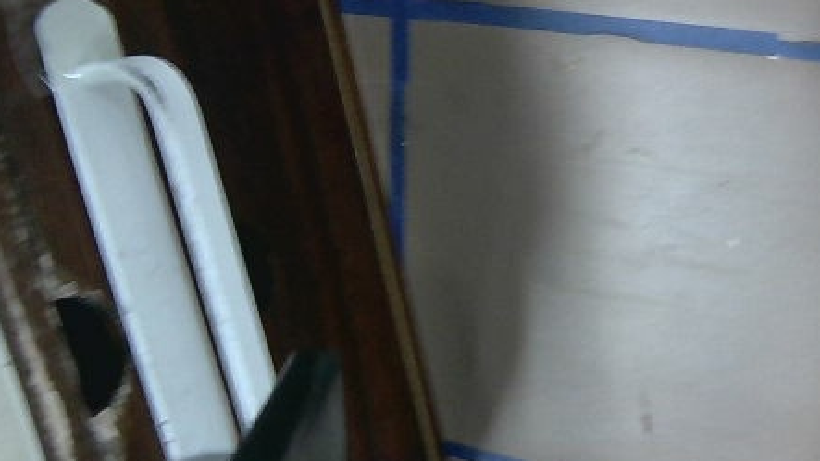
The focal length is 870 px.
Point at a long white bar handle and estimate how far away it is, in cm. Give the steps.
Pixel: (97, 84)
Edge pixels: (96, 240), (225, 200)
Span in the image = √((225 - 96)² + (240 - 200)²) = 135 px
Real span ≈ 4.1 cm
Distance from the camera = focal length · real span / span in the image = 870 · 4.1 / 135 = 26.4 cm
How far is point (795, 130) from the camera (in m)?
0.365
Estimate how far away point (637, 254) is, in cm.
40.2
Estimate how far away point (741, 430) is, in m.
0.407
